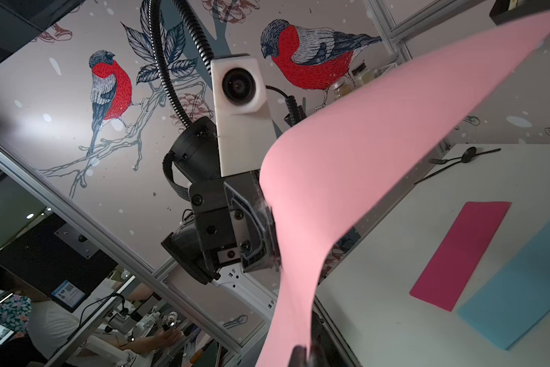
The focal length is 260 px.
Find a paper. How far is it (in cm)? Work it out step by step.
Location: (439, 287)
Endpoints: (443, 239), (479, 260)
Apparent size = √((479 - 443)² + (260 - 239)²) = 42 px
True size ≈ 9.5 cm
Distance = focal length × true size / apparent size = 260 × 9.5 / 42 = 58.8 cm
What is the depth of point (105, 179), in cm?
70.4
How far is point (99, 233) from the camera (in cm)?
70.3
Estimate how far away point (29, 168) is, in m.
0.643
